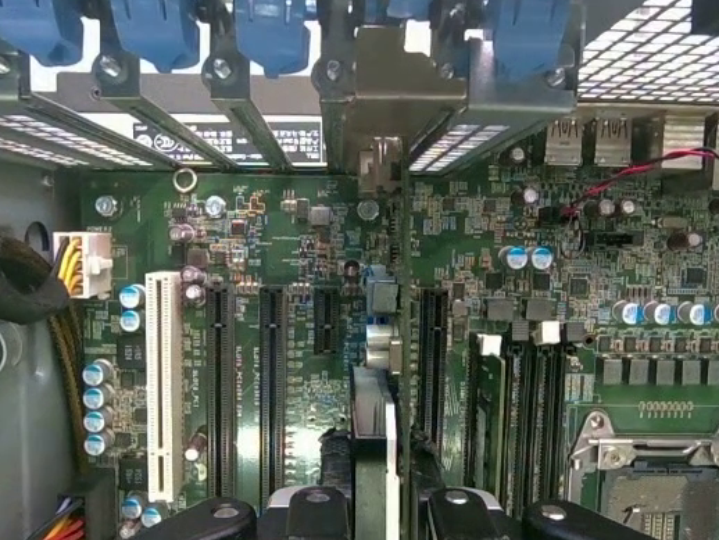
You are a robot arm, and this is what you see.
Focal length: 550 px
Q1. Estimate the camera's range to the CPU socket seen at (655,474). A rough figure will do. Reply in plain English.
A1. Relative to the camera, the CPU socket seen at (655,474) sits at a depth of 219 millimetres.

Q2. From where this photo was taken, how far away is the spot at pixel (419,285)? A rough figure will do. Reply in plain English.
A2. Relative to the camera, the spot at pixel (419,285) sits at a depth of 212 millimetres.

Q3. Distance of the spot at pixel (115,274) from the lens? A rough figure will do. Reply in plain English.
A3. From the lens, the spot at pixel (115,274) is about 206 millimetres away.

Q4. From the camera, how far is the spot at pixel (705,530)? A rough figure will do. Reply in plain English.
A4. The depth at the spot at pixel (705,530) is 221 millimetres.

Q5. Length of the straight line joining the spot at pixel (49,199) and the CPU socket seen at (655,474)? A rough figure will do. Reply in plain English.
A5. The spot at pixel (49,199) and the CPU socket seen at (655,474) sit about 257 millimetres from each other.

Q6. Depth to the spot at pixel (117,401), please. A rough figure will do. Reply in plain English.
A6. Relative to the camera, the spot at pixel (117,401) sits at a depth of 208 millimetres.

Q7. Measure how far the spot at pixel (115,274) and the spot at pixel (419,285) are from each other. A rough figure will do. Reply in plain English.
A7. As the crow flies, the spot at pixel (115,274) to the spot at pixel (419,285) is 117 millimetres.

